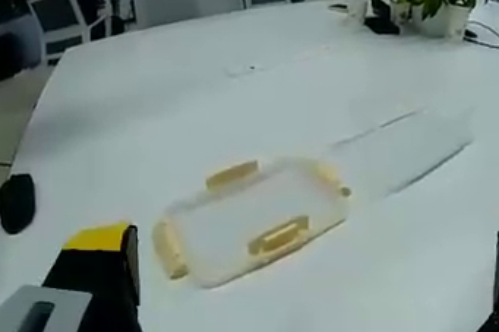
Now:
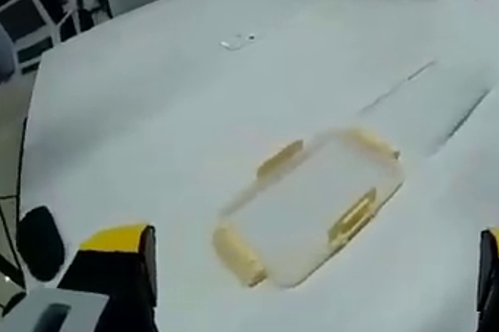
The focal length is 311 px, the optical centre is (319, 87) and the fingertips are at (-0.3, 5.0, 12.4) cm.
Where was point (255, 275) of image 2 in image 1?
[176, 269]
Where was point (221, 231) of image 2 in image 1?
[162, 225]
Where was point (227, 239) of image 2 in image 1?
[164, 232]
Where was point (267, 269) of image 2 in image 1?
[188, 266]
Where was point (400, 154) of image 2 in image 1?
[351, 192]
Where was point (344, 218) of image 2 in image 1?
[267, 236]
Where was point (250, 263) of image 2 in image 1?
[175, 257]
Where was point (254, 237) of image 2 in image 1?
[191, 237]
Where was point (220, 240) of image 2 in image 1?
[158, 232]
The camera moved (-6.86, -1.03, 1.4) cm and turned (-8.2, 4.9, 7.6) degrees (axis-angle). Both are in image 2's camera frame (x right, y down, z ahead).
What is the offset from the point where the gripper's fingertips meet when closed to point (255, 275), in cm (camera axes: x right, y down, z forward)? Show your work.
Match in image 1: (176, 269)
Lens distortion: too large to triangulate
Depth ~ 21.4 cm
Right of the camera ~ -5.2 cm
Down from the camera ~ 15.2 cm
Offset = (right, down, depth) - fingertips = (-5.2, 15.2, 21.4) - (-0.3, 5.0, 12.4) = (-4.9, 10.2, 9.0) cm
Would the fingertips close on that exact spot? no
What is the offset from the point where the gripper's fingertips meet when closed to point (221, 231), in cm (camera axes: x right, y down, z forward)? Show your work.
Match in image 1: (162, 225)
Lens distortion: too large to triangulate
Depth ~ 24.8 cm
Right of the camera ~ -8.8 cm
Down from the camera ~ 13.0 cm
Offset = (right, down, depth) - fingertips = (-8.8, 13.0, 24.8) - (-0.3, 5.0, 12.4) = (-8.5, 8.0, 12.4) cm
Would the fingertips close on that exact spot? no
